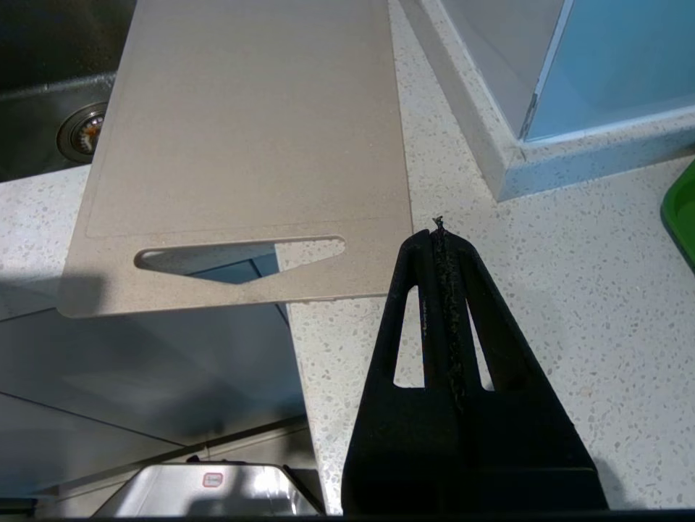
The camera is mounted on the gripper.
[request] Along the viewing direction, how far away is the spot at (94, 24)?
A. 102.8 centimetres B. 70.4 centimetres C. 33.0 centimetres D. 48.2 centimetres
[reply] B
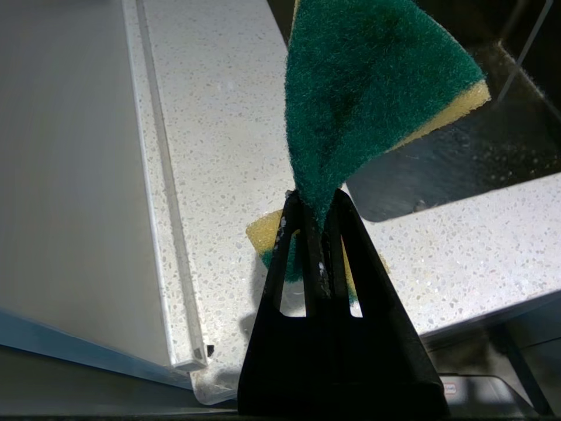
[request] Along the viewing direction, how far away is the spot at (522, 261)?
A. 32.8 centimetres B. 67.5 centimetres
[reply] A
